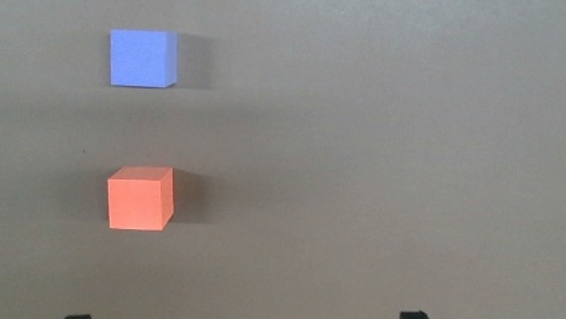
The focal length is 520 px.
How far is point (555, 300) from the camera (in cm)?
67.0
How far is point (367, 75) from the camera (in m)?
0.62
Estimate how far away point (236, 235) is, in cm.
66.6
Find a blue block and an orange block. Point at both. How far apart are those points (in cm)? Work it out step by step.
Blue block: at (142, 54), depth ≈ 55.8 cm
Orange block: at (139, 190), depth ≈ 59.3 cm
Difference across the image ≈ 15.2 cm
Depth difference = 59.3 − 55.8 = 3.5 cm
Distance = √(difference across the image² + depth difference²) = √(15.2² + 3.5²) = 15.6 cm
